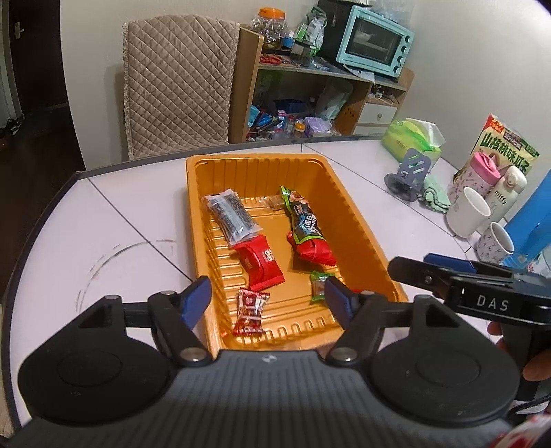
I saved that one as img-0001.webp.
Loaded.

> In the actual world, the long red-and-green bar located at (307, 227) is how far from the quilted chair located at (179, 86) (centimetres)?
~81.0 cm
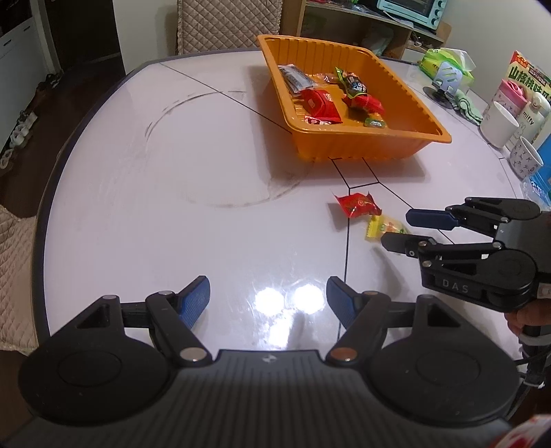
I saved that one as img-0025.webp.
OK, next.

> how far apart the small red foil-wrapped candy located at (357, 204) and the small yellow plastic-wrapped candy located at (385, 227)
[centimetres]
About 3.8 cm apart.
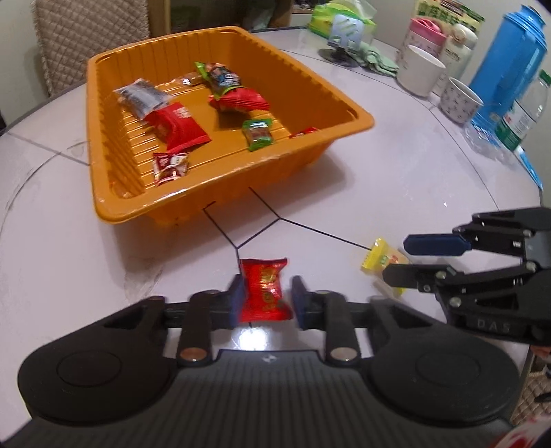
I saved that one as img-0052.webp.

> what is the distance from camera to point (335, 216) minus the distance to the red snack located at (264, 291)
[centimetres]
Depth difference is 7.3 cm.
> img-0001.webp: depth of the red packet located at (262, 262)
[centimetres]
The camera is 29.5 cm from the red packet located at (262, 262).
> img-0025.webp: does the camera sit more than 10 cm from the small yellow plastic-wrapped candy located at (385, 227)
yes
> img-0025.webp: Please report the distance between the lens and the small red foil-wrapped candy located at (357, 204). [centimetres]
Approximately 23.3 cm.
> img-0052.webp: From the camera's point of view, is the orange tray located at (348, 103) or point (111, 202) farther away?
That would be the orange tray located at (348, 103).
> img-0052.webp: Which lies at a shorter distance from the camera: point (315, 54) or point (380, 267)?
I'd say point (380, 267).
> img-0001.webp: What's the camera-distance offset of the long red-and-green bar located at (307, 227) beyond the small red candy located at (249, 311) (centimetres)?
By about 8.2 cm.
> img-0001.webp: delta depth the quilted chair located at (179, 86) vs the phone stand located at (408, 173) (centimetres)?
Approximately 37.7 cm.
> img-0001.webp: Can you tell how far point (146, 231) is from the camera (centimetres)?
Roughly 32.4 cm from the viewpoint.
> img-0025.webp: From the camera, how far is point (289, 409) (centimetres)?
Maybe 4.2 cm.
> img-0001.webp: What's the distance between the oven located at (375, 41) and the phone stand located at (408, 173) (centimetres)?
92.9 cm or so.
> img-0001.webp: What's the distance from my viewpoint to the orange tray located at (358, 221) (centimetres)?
The camera is 31.9 cm from the orange tray located at (358, 221).
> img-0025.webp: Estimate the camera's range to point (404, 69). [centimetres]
Approximately 53.4 cm.
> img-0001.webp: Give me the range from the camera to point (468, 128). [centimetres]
Close to 88.4 cm.
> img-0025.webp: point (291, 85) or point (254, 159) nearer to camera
Point (254, 159) is closer to the camera.
